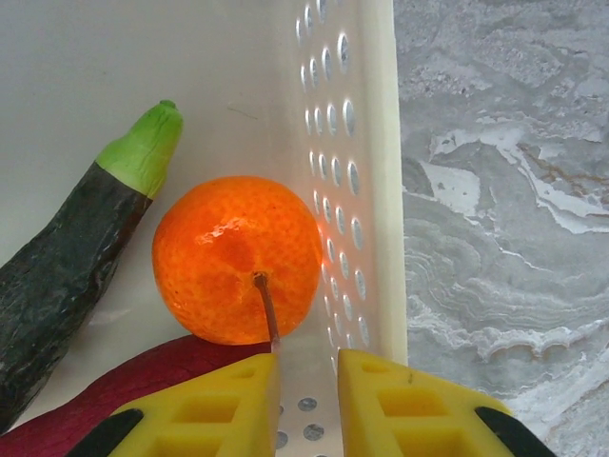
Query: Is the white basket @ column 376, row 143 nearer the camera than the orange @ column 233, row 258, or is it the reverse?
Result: the white basket
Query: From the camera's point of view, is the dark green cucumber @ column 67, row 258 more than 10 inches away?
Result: nope
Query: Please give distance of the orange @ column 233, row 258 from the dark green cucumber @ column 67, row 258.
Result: 2.1 inches
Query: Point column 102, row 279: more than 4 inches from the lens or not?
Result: yep
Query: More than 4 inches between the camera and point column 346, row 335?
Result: yep
